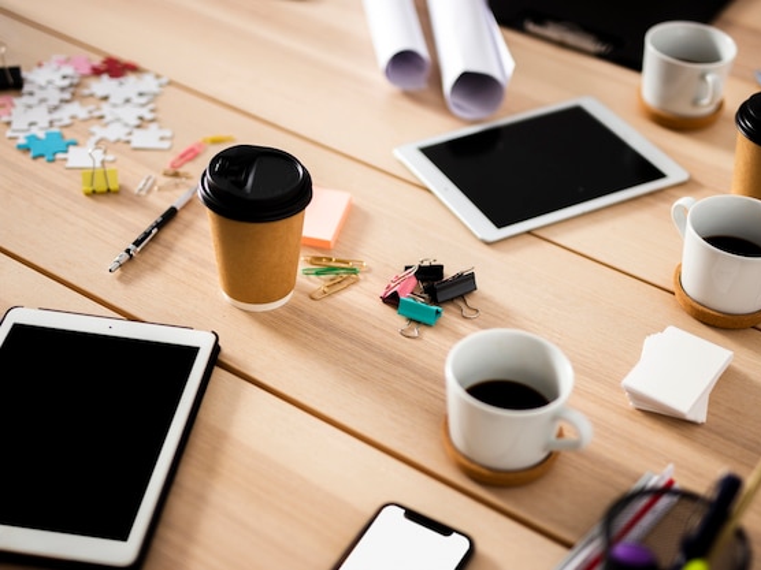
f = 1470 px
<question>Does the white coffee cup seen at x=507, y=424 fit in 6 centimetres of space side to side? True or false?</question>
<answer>False.</answer>
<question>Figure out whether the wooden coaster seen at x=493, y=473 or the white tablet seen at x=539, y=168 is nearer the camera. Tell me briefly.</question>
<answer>The nearer one is the wooden coaster.</answer>
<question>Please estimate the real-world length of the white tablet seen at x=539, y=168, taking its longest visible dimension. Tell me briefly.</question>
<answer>My estimate is 23.5 centimetres.</answer>
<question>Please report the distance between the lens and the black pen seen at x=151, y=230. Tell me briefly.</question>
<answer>Close to 121.1 centimetres.</answer>
